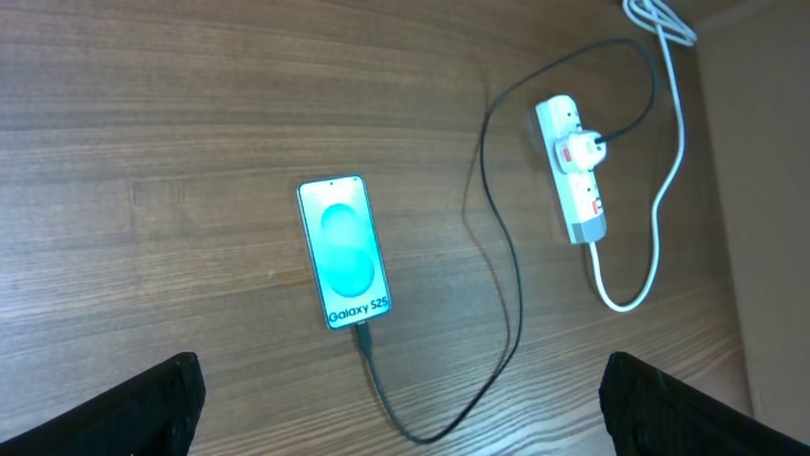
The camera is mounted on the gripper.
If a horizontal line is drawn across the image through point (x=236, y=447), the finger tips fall above it.
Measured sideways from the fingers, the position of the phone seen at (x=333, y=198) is 73 mm to the left.
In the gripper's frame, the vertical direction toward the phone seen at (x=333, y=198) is down.
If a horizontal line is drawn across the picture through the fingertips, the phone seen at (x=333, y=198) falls above it.
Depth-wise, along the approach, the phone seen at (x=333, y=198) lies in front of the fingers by 314 mm.
